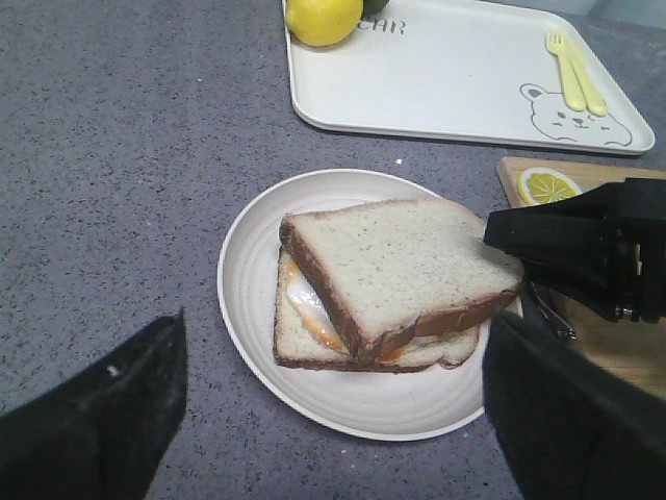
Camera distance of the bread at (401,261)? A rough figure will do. Its depth is about 31cm.
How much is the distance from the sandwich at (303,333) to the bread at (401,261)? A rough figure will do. Close to 7cm.
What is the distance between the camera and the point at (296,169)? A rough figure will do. Around 41cm.
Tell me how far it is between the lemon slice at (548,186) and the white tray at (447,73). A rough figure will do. I'd say 18cm.
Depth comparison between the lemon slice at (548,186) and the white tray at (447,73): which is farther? The white tray is farther.
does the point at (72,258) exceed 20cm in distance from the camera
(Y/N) Y
